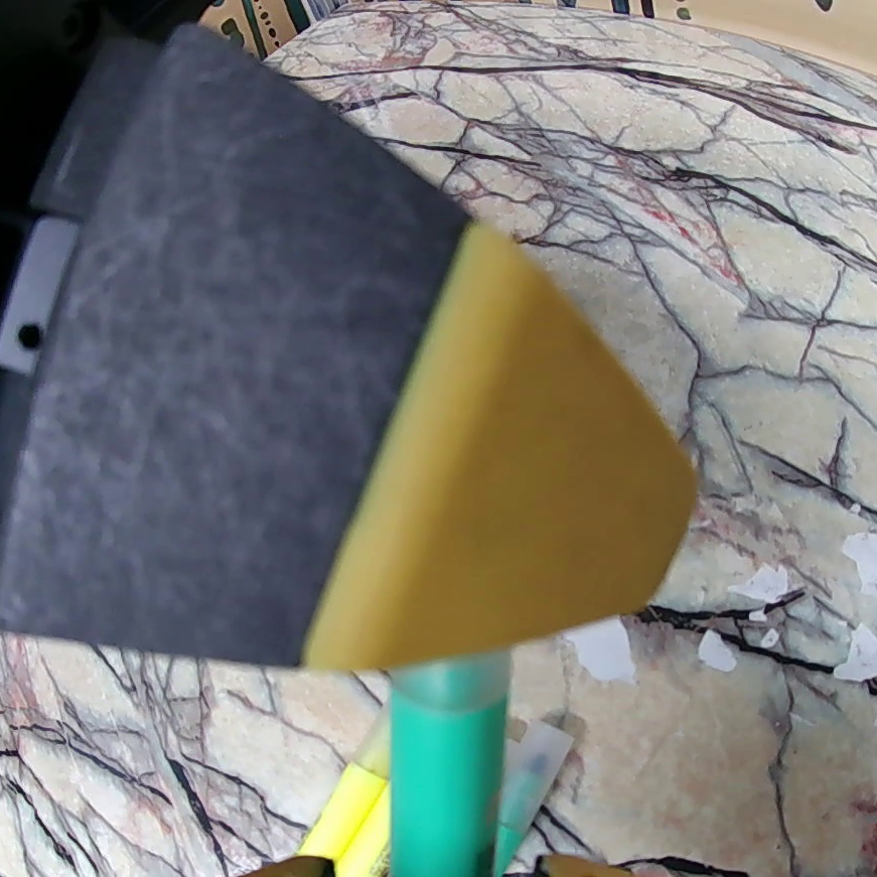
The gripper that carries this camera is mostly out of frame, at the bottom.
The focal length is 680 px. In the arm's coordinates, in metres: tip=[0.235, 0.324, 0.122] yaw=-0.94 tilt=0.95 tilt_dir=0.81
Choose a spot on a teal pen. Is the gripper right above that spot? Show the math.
Teal pen: at (446, 705)
Where the gripper would land: (454, 834)
Error right in the picture ≈ 0.005 m
Error up in the picture ≈ 0.016 m
Picture right, in the arm's axes = (cos(yaw), sin(yaw)) = (cos(-0.94), sin(-0.94)) = (0.590, -0.808)
Picture up, in the arm's axes = (-sin(yaw), cos(yaw)) = (0.808, 0.590)
Move = error right × picture right + error up × picture up = 0.005 × (0.590, -0.808) + 0.016 × (0.808, 0.590) = (0.016, 0.005) m
Target = tip + move = (0.235, 0.324) + (0.016, 0.005) = (0.251, 0.329) m
Length of the move = √(0.016² + 0.005²) = 0.017 m
Lined up (within 0.02 m)? 0.017 < 0.02, so yes
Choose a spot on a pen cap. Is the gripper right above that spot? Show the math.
Pen cap: at (536, 758)
Where the gripper would land: (454, 834)
Error right in the picture ≈ -0.001 m
Error up in the picture ≈ 0.018 m
Picture right, in the arm's axes = (cos(yaw), sin(yaw)) = (cos(-0.94), sin(-0.94)) = (0.590, -0.808)
Picture up, in the arm's axes = (-sin(yaw), cos(yaw)) = (0.808, 0.590)
Move = error right × picture right + error up × picture up = -0.001 × (0.590, -0.808) + 0.018 × (0.808, 0.590) = (0.014, 0.011) m
Target = tip + move = (0.235, 0.324) + (0.014, 0.011) = (0.249, 0.335) m
Length of the move = √(0.014² + 0.011²) = 0.018 m
Lined up (within 0.02 m)? 0.018 < 0.02, so yes
